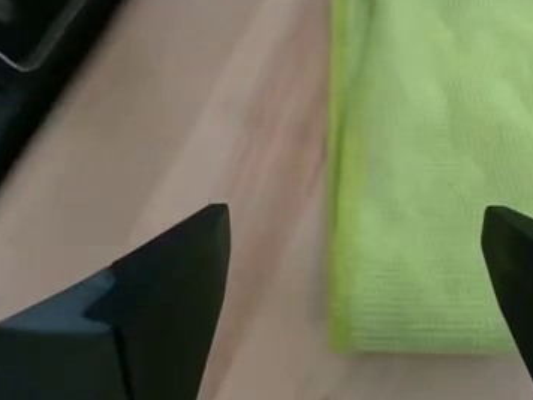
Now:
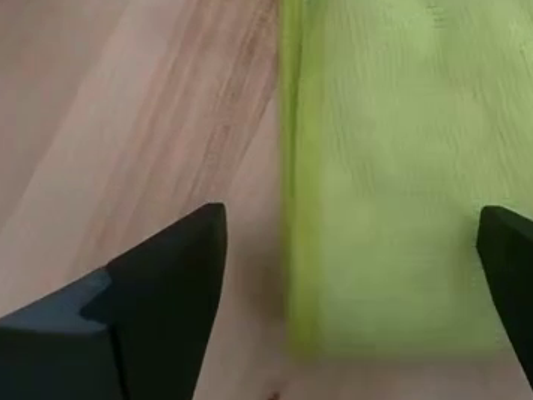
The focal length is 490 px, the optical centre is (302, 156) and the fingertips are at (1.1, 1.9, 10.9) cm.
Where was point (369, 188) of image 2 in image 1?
[394, 225]
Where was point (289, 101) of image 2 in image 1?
[335, 156]
